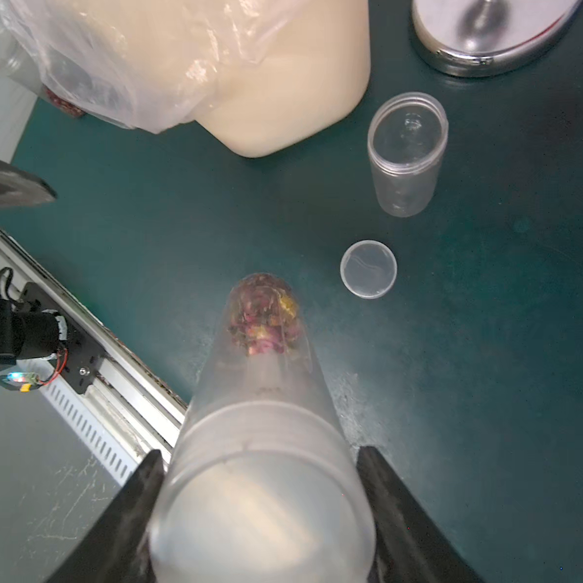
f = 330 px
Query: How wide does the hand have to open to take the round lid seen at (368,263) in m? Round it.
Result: 0.06 meters
